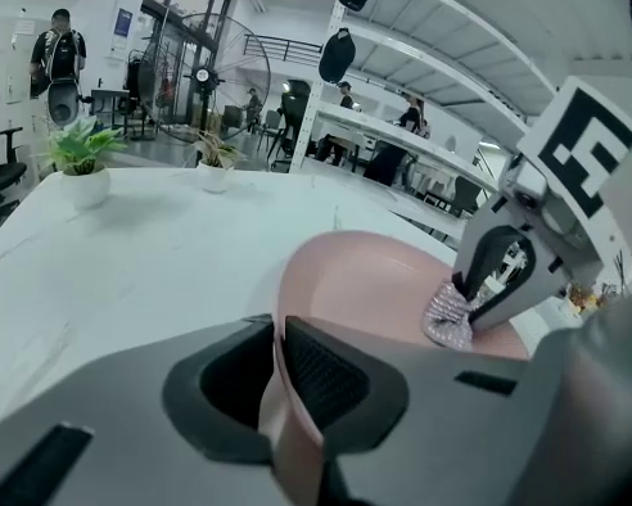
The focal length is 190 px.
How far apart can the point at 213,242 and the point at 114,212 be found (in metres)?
0.129

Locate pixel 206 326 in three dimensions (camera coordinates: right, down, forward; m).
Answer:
(-0.069, 0.051, 0.111)

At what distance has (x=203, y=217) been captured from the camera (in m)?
0.202

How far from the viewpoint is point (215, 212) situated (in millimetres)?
219

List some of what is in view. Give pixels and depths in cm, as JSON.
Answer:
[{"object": "plate", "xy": [370, 285], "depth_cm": 19.4}]

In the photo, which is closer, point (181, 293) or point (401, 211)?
point (181, 293)

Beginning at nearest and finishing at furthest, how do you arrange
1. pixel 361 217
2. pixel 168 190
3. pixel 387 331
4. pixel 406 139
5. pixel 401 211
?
pixel 387 331 → pixel 168 190 → pixel 361 217 → pixel 406 139 → pixel 401 211

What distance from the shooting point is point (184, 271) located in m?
0.135

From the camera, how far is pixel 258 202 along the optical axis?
11.34 inches

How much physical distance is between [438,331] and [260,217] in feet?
0.779

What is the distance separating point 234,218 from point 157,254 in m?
0.108

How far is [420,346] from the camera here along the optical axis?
17.0 cm

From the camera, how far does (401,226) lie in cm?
42.5

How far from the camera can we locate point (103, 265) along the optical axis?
9.9 centimetres

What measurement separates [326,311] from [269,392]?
0.240 feet

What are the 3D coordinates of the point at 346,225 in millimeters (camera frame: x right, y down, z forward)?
(51, -46, 326)

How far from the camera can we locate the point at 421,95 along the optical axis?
114.0cm

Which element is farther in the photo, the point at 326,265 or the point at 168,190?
the point at 168,190
